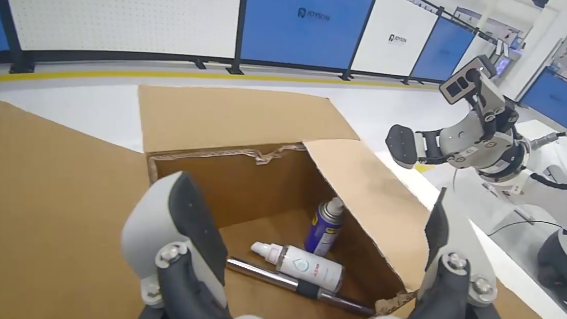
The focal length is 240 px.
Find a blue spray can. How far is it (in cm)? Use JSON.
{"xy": [329, 215], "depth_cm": 34.3}
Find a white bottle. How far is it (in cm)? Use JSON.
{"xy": [295, 262], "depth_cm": 35.2}
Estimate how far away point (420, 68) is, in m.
4.06
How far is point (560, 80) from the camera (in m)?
5.09
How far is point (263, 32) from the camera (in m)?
2.26
